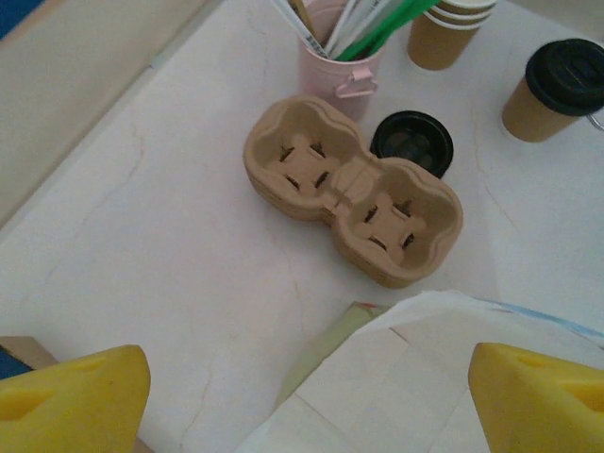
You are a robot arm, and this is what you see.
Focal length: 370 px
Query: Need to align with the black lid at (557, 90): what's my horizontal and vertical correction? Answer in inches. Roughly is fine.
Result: 10 to the right, then 1 up
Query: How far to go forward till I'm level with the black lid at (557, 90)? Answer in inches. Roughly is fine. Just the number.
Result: 13
